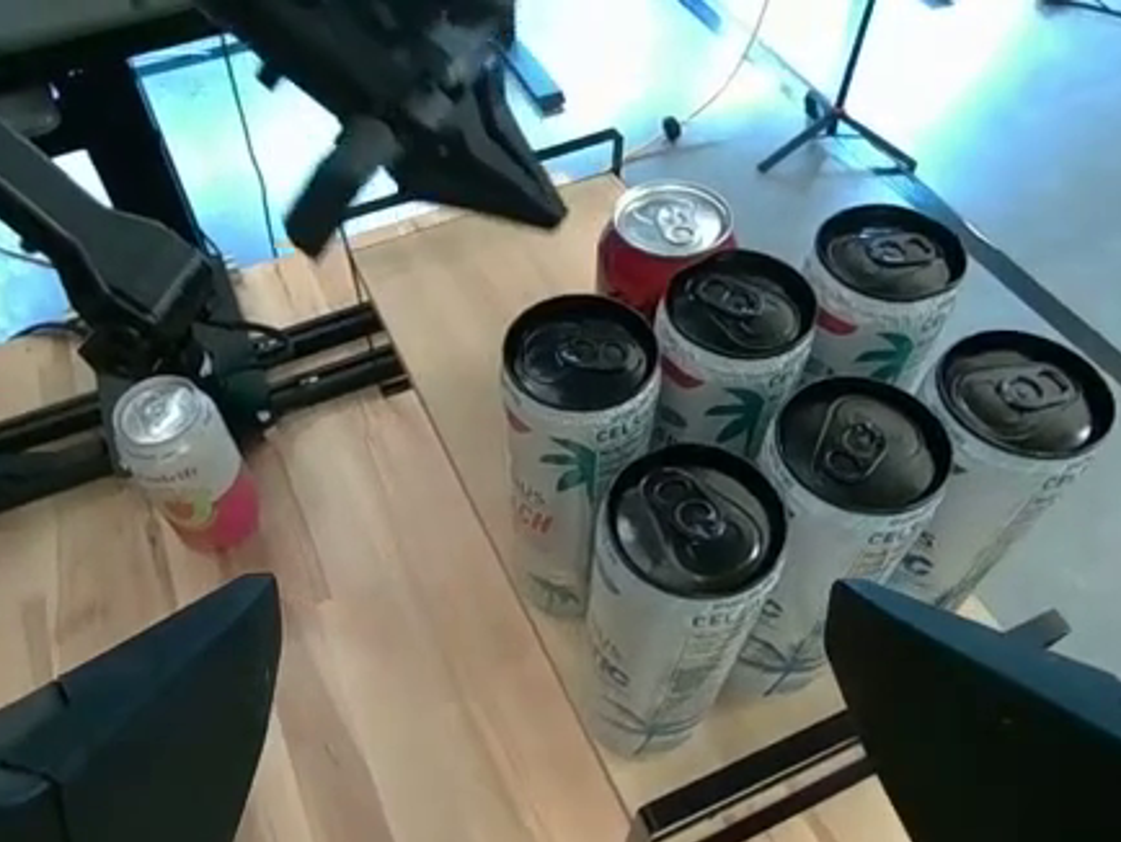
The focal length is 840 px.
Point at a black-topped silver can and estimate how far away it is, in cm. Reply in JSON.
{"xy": [690, 530], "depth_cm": 24.8}
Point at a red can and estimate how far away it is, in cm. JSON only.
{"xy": [672, 215], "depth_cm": 38.5}
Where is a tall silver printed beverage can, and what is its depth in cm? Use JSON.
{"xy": [579, 347], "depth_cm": 29.4}
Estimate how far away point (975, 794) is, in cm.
8.0
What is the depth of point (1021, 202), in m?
2.065
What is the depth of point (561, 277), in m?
0.537
